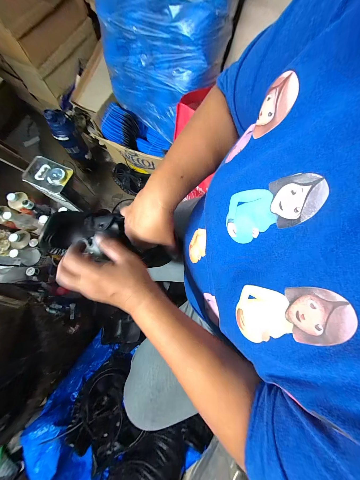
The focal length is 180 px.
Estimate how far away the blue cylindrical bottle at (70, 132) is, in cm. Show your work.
Endpoints: (51, 109), (82, 160)
Actual size ≈ 23.5 cm
Size in the image = √((82 − 51)² + (160 − 109)²) = 60 px
Distance from the camera = focal length × actual size ÷ size in the image = 180 × 23.5 ÷ 60 = 70.5 cm
